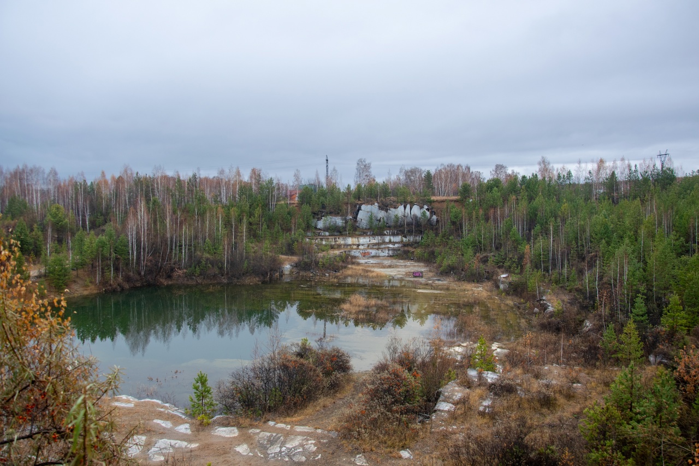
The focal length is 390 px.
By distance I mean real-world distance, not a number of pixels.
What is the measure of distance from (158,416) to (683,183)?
75370 mm

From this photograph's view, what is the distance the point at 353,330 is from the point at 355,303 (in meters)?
7.28

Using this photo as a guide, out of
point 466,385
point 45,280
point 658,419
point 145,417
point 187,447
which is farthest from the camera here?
point 45,280

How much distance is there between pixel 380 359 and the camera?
2125cm

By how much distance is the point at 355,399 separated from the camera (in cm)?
1658

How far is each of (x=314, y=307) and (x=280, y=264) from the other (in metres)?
21.1

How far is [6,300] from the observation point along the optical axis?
4.70 metres

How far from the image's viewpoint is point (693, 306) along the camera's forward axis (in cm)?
1933

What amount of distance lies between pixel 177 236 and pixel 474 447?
5222 cm

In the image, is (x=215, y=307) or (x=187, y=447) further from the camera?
(x=215, y=307)

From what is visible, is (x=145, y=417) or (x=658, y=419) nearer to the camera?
(x=658, y=419)

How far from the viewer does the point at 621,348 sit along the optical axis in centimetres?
1941

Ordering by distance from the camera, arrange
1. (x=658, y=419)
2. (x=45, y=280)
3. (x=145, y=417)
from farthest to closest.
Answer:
(x=45, y=280)
(x=145, y=417)
(x=658, y=419)

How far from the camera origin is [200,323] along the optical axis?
1325 inches

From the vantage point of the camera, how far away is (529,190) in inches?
2940

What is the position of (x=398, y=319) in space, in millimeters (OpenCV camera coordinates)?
(4145, 7283, 32531)

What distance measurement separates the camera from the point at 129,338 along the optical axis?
29375mm

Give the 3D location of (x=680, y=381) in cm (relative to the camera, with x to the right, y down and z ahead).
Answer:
(974, 437, 1141)

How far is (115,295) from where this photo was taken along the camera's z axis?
143ft

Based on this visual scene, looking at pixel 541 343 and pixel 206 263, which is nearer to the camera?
pixel 541 343

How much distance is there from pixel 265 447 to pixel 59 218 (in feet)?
206

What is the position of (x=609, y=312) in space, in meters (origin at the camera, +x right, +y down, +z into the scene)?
(17.67, 5.42, 26.34)

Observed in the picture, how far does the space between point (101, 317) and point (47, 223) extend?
32534 mm
